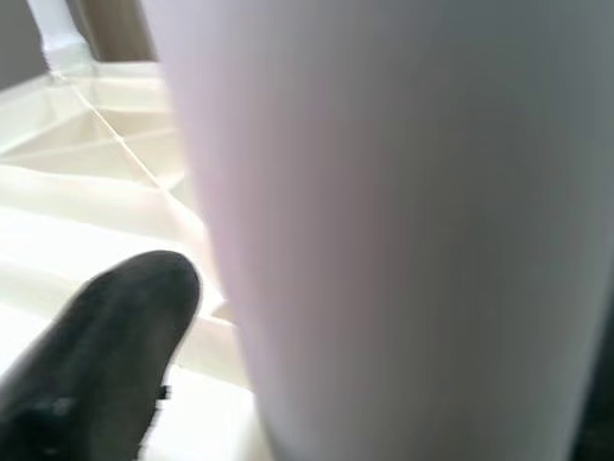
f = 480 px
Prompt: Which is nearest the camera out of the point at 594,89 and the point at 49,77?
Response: point at 594,89

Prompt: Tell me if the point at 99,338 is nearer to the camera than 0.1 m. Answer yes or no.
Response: Yes

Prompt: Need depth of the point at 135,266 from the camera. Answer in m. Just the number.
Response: 0.081

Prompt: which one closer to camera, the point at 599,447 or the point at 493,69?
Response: point at 493,69

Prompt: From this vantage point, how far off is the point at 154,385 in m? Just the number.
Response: 0.073

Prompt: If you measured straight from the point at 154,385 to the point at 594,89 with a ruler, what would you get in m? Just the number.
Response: 0.070

